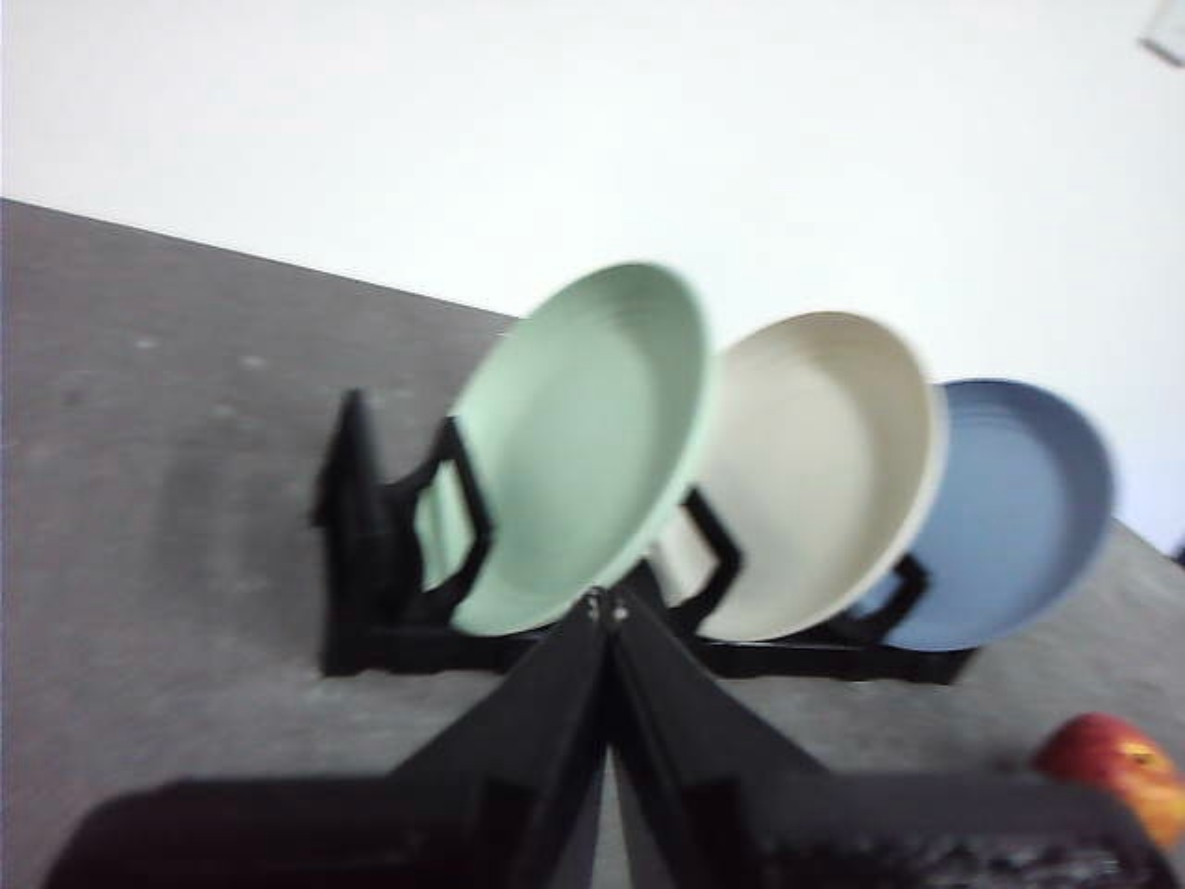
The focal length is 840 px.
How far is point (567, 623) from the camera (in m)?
0.12
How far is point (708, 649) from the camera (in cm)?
45.3
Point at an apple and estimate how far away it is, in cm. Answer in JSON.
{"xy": [1100, 751], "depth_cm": 44.0}
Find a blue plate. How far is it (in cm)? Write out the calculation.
Pixel: (1013, 532)
Opposite edges: (982, 644), (1042, 389)
Apparent span = √((1042 − 982)² + (644 − 389)²) = 262 px
Real span ≈ 17.4 cm
Distance from the camera = focal length × real span / apparent span = 840 × 17.4 / 262 = 55.8 cm
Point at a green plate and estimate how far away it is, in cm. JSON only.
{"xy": [582, 417], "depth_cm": 44.0}
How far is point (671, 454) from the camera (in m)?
0.37
